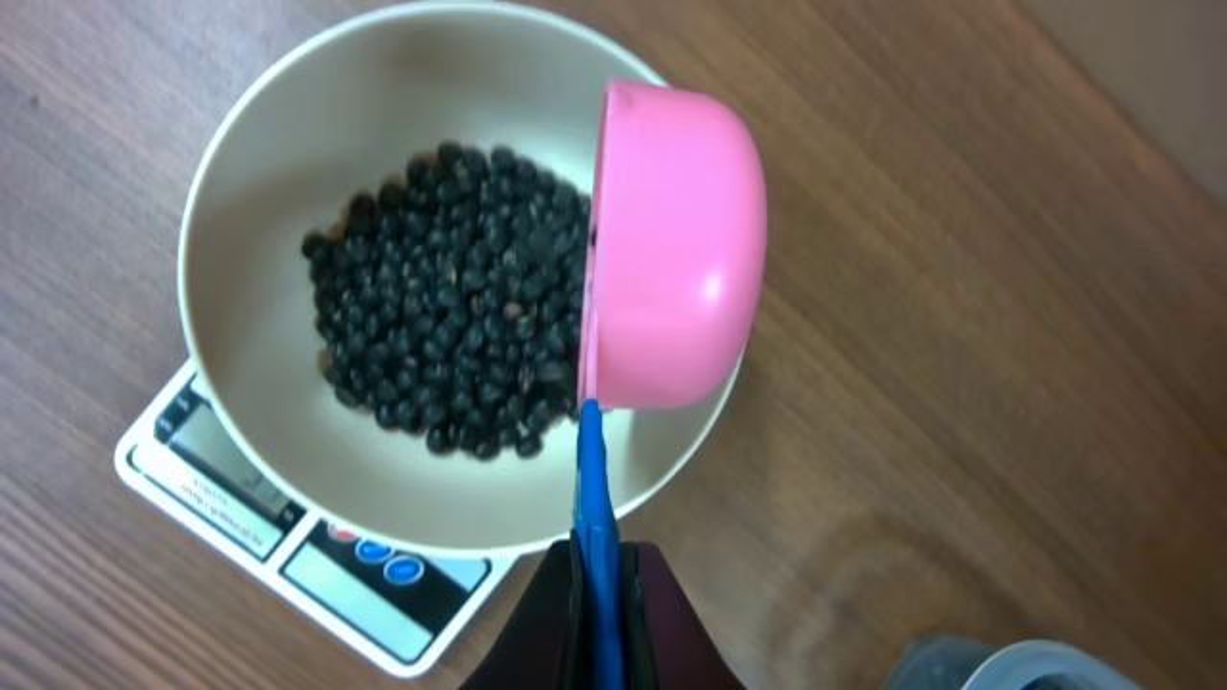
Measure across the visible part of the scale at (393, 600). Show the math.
Real size ≈ 15.3 cm
Opposite edges: (134, 423), (465, 624)
Size in pixels = √((465 − 134)² + (624 − 423)²) = 387 px
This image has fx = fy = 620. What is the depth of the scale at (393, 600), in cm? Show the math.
Depth = focal length × real size / size in pixels = 620 × 15.3 / 387 = 24.5 cm
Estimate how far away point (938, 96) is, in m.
0.341
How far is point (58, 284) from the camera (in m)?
0.252
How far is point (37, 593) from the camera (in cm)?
24.4
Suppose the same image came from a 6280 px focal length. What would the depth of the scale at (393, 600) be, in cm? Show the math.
Depth = focal length × real size / size in pixels = 6280 × 15.3 / 387 = 248.3 cm
